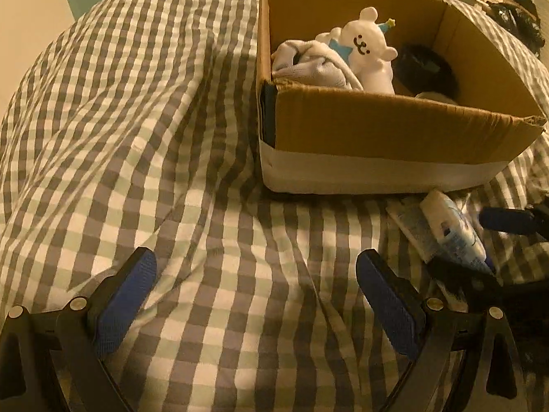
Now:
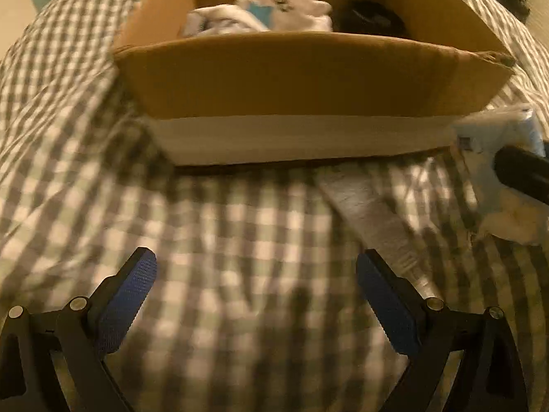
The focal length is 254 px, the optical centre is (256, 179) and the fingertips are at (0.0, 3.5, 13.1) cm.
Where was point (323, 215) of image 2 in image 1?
[395, 242]
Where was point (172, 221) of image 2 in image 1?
[272, 245]
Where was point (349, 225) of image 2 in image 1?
[416, 251]
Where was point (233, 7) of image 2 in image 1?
[324, 45]
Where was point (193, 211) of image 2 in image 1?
[289, 236]
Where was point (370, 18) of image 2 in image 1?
[425, 64]
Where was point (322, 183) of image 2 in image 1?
[394, 214]
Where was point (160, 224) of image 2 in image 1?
[261, 249]
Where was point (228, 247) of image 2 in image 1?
[319, 270]
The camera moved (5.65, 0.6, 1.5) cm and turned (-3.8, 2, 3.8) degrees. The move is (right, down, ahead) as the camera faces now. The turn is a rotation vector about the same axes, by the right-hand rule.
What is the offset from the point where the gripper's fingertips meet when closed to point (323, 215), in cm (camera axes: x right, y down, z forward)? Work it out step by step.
Match in image 1: (395, 242)
Lens distortion: too large to triangulate
Depth ~ 15.6 cm
Right of the camera ~ 4.3 cm
Down from the camera ~ 2.3 cm
Offset = (right, down, depth) - fingertips = (4.3, 2.3, 15.6) - (0.0, 3.5, 13.1) = (4.3, -1.2, 2.5) cm
If I closed now, would that point be between the fingertips? no
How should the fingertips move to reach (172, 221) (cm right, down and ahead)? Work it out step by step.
Match in image 1: (272, 245)
Lens distortion: small
With the camera's turn undone = (272, 245) rotated by (3.8, -2, -3.8) degrees = (267, 226)
Parallax in x = 267 - 172 = 95 px
Pixels from centre = 267 - 256 = 11 px
Depth = (focal length * move right - pixels from centre * move ahead) / parallax = (254 * 5.65 - 11 * 1.5) / 95 = (1435.1 - 16.5) / 95 = 1418.6 / 95 = 14.9 cm
Right of the camera ~ -5.2 cm
Down from the camera ~ 2.6 cm
Offset = (right, down, depth) - fingertips = (-5.2, 2.6, 14.9) - (0.0, 3.5, 13.1) = (-5.2, -0.9, 1.8) cm
If I closed now, would that point be between the fingertips? no
